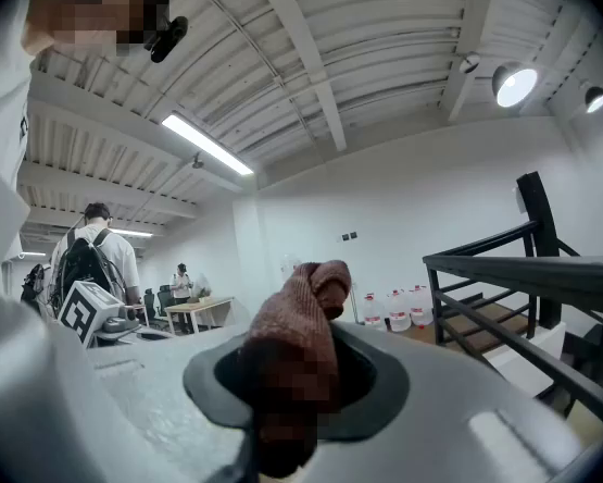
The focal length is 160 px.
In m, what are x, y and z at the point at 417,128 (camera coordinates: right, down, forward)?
(1.532, -1.453, 1.624)

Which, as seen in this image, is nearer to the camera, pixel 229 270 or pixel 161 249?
pixel 229 270

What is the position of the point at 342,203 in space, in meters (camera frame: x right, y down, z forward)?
(0.552, -0.498, 2.122)

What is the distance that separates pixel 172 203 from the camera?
2.694 metres

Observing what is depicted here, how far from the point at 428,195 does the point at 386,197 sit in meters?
0.528

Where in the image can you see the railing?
[554,273]

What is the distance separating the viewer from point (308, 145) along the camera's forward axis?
7.115 feet

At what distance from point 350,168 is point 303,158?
2.332ft

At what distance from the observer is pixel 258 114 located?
1487mm

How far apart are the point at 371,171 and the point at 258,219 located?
1758mm

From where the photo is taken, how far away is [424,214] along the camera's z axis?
170.1cm

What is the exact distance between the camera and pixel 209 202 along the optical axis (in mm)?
3124

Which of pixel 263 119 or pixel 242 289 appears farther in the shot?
pixel 242 289

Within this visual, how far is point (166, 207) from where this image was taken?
258.5 centimetres

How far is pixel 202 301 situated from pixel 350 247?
249.4 centimetres

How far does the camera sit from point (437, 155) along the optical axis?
156.8cm

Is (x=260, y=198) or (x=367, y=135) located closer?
(x=367, y=135)

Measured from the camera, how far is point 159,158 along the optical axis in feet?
4.408
